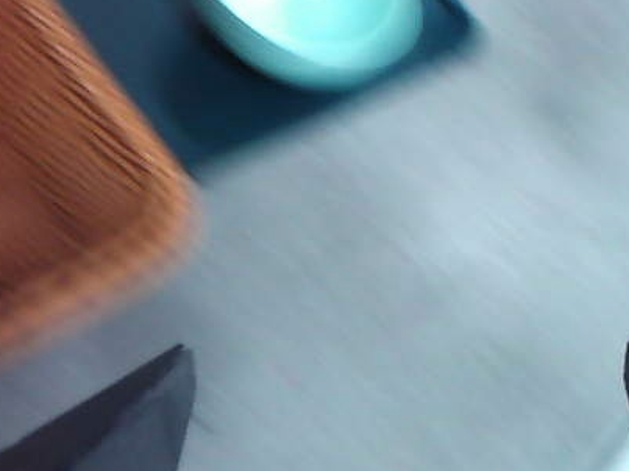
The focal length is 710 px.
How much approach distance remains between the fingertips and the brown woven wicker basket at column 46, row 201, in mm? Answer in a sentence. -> The brown woven wicker basket at column 46, row 201 lies ahead of the gripper tips, along the gripper axis, by 193 millimetres.
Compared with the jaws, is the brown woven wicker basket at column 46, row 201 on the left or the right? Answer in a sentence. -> The side of the gripper that the brown woven wicker basket at column 46, row 201 is on is the left.
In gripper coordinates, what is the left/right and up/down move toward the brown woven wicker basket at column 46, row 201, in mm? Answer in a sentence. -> Aligning the claw with the brown woven wicker basket at column 46, row 201 in the tool frame takes 165 millimetres left and 45 millimetres down.
